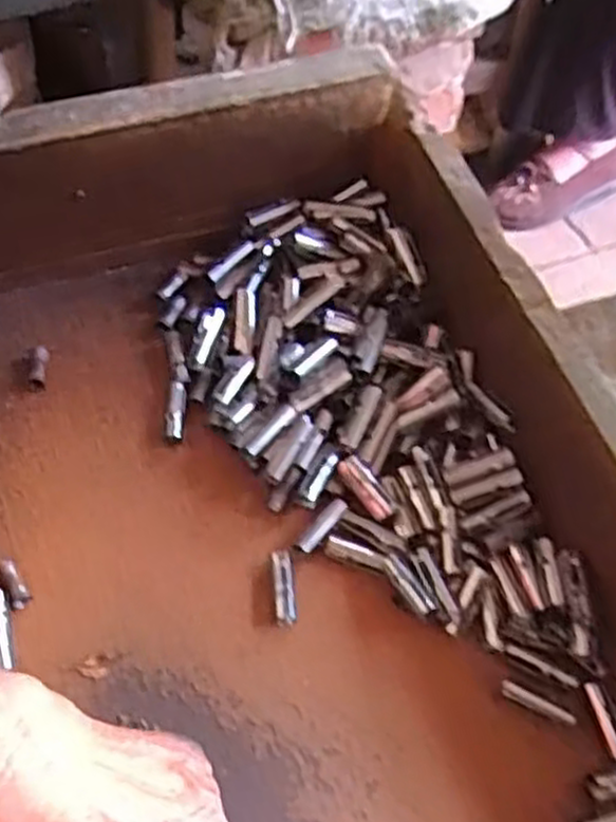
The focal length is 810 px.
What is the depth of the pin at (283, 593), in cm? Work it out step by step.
Edge pixels: (280, 550), (288, 627)
Actual span: about 4.1 cm
Span in pixels = sqrt((288 - 280)^2 + (627 - 550)^2) = 77 px
Depth = focal length * actual span / span in pixels = 810 * 4.1 / 77 = 43.1 cm
